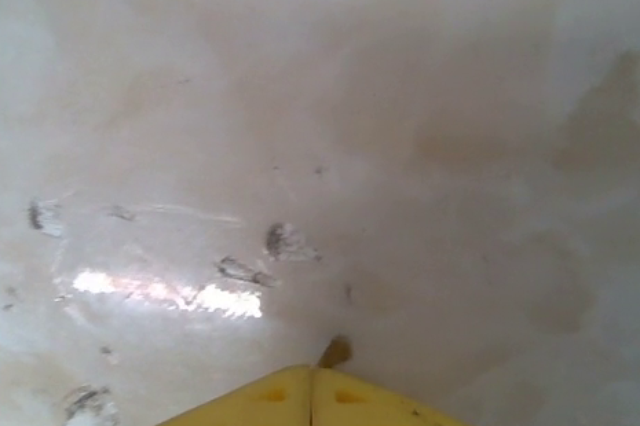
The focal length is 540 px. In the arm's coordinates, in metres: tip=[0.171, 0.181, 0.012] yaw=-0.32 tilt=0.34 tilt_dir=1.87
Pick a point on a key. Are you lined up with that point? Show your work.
Key: pixel (335, 351)
Where the gripper would land: (319, 379)
Offset right in the picture ~ 0.003 m
Offset up in the picture ~ 0.006 m
Picture right, in the arm's axes = (cos(yaw), sin(yaw)) = (cos(-0.32), sin(-0.32)) = (0.949, -0.315)
Picture up, in the arm's axes = (-sin(yaw), cos(yaw)) = (0.315, 0.949)
Move = offset right * picture right + offset up * picture up = 0.003 * (0.949, -0.315) + 0.006 * (0.315, 0.949) = (0.005, 0.005) m
Goal = tip + move = (0.171, 0.181) + (0.005, 0.005) = (0.176, 0.186) m
Length of the move = sqrt(0.005**2 + 0.005**2) = 0.007 m
Lined up (within 0.02 m)? 0.007 < 0.02, so yes
